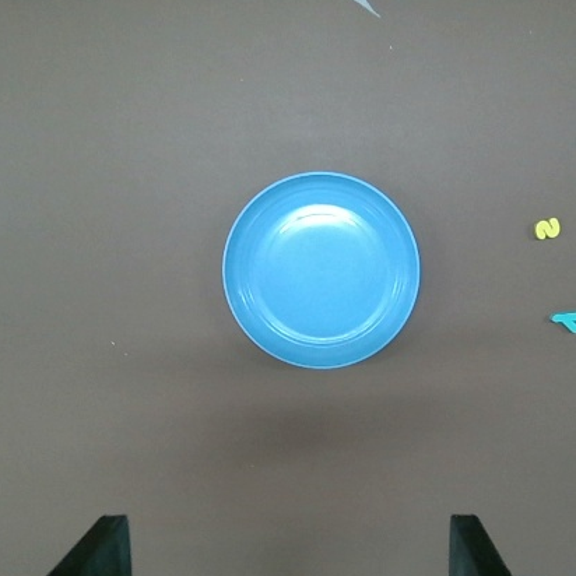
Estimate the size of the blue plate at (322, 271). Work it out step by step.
Physical size ≈ 19.7 cm
Opposite edges: (222, 270), (420, 270)
Size in pixels = 420 − 222 = 198 px
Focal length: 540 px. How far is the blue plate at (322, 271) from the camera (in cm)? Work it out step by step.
Distance = focal length × physical size / size in pixels = 540 × 19.7 / 198 = 53.7 cm
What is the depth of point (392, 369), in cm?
58.5
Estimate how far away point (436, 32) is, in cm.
52.7
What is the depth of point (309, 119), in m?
0.541
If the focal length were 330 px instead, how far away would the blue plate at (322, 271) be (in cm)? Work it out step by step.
Distance = focal length × physical size / size in pixels = 330 × 19.7 / 198 = 32.8 cm
